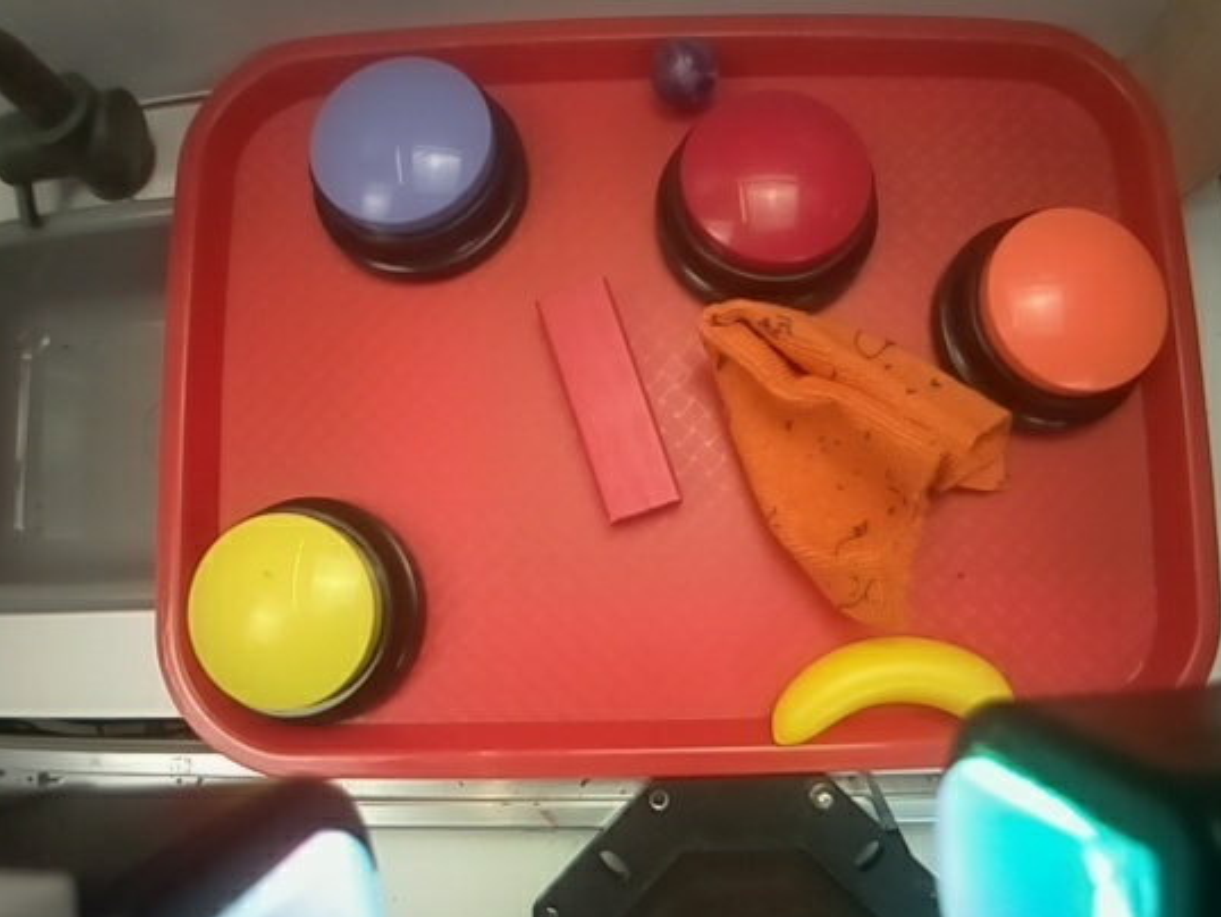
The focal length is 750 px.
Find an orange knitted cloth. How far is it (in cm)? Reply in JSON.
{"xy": [847, 425], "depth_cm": 25.3}
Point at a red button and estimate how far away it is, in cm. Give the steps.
Pixel: (777, 175)
Opposite edges: (681, 182), (872, 182)
Apparent size = 872 - 681 = 191 px
True size ≈ 7.0 cm
Distance from the camera = focal length * true size / apparent size = 750 * 7.0 / 191 = 27.5 cm
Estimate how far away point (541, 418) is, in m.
0.297
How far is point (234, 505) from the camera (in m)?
0.293
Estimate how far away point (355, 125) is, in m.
0.271
